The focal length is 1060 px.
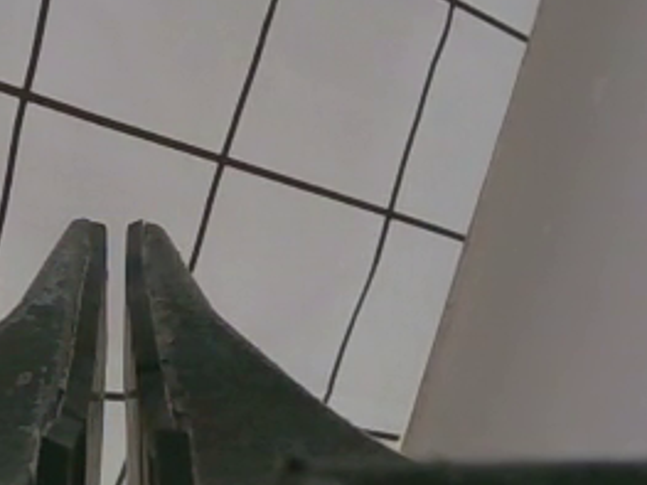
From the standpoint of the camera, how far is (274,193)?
360 millimetres

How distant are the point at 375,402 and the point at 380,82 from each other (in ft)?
0.41

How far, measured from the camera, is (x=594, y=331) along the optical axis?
456 mm

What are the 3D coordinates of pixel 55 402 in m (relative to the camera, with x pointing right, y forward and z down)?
(-0.021, 0.083, 0.013)

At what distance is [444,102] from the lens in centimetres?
40.6

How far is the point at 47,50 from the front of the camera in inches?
11.36

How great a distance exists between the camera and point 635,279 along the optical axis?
448 mm

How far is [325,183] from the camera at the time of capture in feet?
1.23

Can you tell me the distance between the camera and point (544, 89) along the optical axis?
46.5 cm

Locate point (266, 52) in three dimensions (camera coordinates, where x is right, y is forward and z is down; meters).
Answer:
(-0.019, 0.343, -0.061)

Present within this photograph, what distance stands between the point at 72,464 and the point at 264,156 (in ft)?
0.94

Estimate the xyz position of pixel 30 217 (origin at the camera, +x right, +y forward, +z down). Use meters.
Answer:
(-0.084, 0.298, -0.007)

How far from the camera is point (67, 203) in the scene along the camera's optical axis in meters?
0.31

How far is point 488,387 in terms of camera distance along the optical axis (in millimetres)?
474
